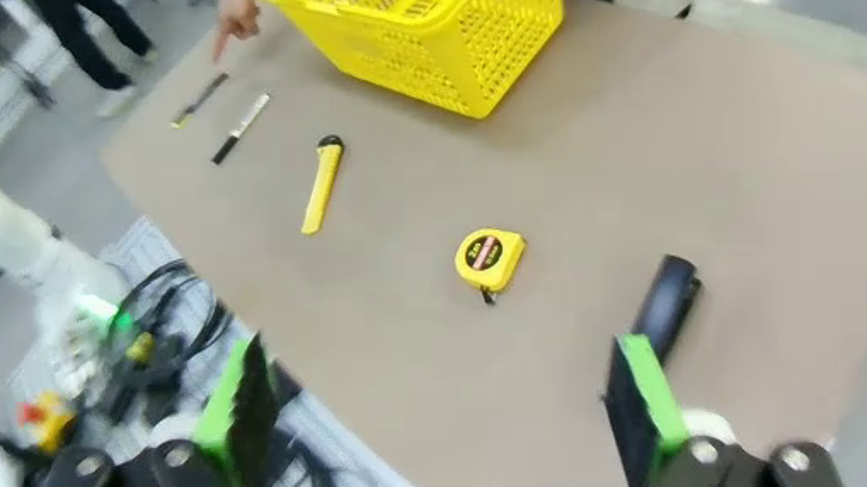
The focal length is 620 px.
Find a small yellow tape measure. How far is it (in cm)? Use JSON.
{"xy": [488, 257], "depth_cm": 58.1}
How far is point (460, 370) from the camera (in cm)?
57.8
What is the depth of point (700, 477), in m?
0.086
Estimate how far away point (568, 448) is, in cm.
47.9
